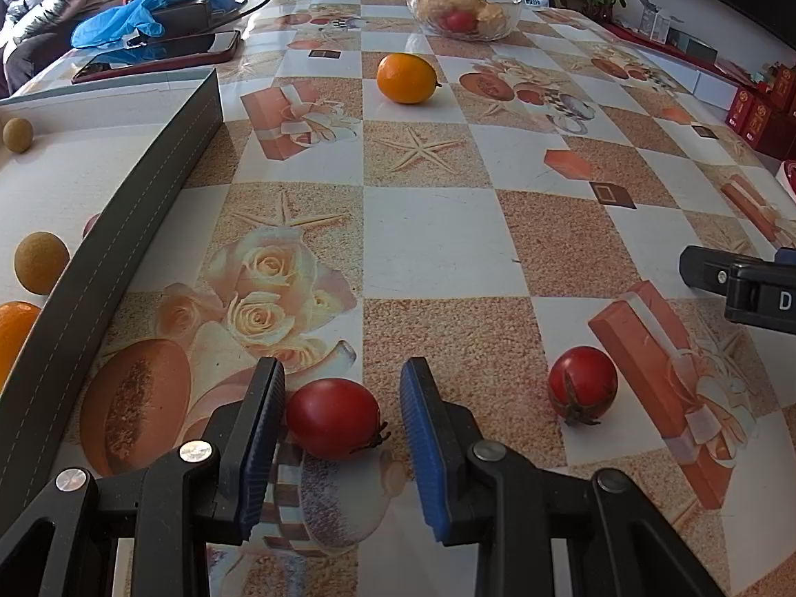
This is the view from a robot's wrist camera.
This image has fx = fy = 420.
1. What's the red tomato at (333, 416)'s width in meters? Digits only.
0.023
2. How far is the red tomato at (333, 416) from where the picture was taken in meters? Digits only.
0.101
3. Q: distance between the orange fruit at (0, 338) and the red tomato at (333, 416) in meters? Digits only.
0.104
